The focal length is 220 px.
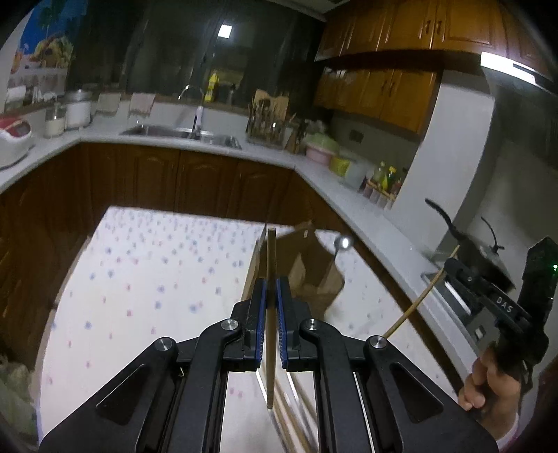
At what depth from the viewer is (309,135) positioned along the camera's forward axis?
168.2 cm

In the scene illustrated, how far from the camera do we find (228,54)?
1.359 meters

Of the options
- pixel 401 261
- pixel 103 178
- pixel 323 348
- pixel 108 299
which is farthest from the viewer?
pixel 103 178

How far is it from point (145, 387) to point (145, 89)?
204.5 cm

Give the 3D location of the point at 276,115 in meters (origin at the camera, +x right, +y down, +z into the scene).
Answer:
(0.062, -0.855, 1.454)

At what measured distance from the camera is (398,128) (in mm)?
913

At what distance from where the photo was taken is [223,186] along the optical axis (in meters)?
1.296

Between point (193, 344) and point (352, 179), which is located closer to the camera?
point (193, 344)

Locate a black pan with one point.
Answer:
(481, 254)

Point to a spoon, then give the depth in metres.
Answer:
[342, 243], 0.358 metres

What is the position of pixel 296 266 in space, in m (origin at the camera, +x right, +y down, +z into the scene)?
(0.045, 0.058, 0.337)

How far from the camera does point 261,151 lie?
1420mm

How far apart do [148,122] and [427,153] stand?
6.087 ft

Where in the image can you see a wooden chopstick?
[271, 254]

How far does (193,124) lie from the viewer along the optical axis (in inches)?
54.50

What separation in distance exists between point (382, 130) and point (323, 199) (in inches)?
33.23

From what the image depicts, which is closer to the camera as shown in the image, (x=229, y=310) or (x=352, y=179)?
(x=229, y=310)

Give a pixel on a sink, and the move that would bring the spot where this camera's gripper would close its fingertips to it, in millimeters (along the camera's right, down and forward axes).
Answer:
[181, 132], offset (-626, -735, 1228)

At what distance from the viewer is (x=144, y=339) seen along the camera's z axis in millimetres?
261

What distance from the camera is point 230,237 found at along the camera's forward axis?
561 millimetres

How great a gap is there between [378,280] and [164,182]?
1.214 metres

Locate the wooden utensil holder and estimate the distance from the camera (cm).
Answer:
(314,275), 36.9 cm
